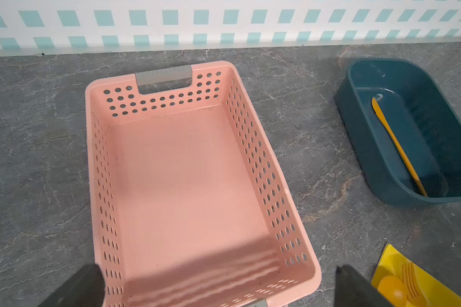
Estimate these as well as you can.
Input: What is the lateral distance, with direction, from the gripper tips to the blue tub at x=345, y=102, in mm? Number only. Count left as positive.
Output: -228
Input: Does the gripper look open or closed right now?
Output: Open, fingers wide apart
Input: How far do I need to slide sideways to line up with the pink basket at x=257, y=153, in mm? Number only. Positive means left.
Output: -59
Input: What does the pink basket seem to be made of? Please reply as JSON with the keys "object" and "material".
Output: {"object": "pink basket", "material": "plastic"}
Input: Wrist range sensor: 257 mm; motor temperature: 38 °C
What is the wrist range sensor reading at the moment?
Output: 257 mm
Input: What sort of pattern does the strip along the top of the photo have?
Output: It has rows of pale teal, roughly square shapes on a white background.
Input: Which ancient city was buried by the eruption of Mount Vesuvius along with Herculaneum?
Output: Pompeii
Input: Along the approach direction, how far is the pink basket at x=257, y=153 past the fingertips, in mm? Number only.
Output: 238
